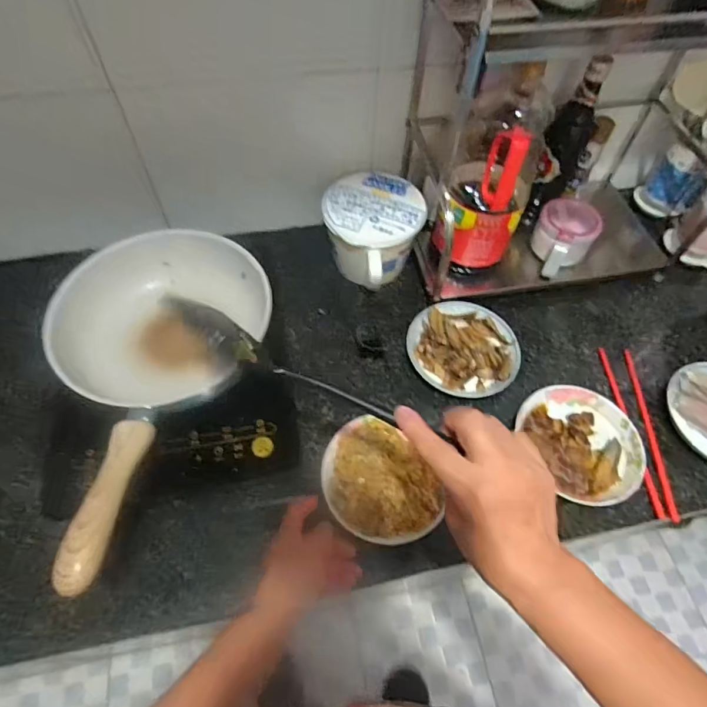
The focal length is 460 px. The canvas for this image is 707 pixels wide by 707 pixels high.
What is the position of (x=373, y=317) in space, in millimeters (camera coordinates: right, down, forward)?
(29, -53, 680)

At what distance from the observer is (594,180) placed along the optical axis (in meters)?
0.862

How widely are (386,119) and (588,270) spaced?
553mm

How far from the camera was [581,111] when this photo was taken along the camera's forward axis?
642 millimetres

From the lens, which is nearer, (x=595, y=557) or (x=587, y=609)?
(x=587, y=609)

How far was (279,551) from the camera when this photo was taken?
0.436 meters

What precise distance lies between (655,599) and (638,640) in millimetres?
1225

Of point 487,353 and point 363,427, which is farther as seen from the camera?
point 487,353

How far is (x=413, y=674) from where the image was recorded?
3.800 ft

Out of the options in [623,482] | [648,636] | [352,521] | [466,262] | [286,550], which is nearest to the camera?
[648,636]

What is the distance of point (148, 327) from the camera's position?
0.571m

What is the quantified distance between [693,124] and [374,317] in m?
0.551

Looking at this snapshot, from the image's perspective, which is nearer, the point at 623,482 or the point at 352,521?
the point at 352,521

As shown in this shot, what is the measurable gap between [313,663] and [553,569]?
1.058 m

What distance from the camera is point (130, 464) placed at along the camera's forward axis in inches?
17.22

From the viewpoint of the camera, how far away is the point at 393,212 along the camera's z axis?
0.651m

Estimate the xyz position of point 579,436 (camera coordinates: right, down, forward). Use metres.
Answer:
(0.287, 0.105, 0.585)

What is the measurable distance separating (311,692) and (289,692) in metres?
0.052

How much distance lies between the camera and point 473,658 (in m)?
1.172

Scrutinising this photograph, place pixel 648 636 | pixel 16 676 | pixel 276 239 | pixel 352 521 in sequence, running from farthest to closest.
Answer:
1. pixel 16 676
2. pixel 276 239
3. pixel 352 521
4. pixel 648 636

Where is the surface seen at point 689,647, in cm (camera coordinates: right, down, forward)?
(86.2, 75.5, 117.8)

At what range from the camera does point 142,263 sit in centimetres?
61.5

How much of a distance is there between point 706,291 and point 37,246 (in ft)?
3.880
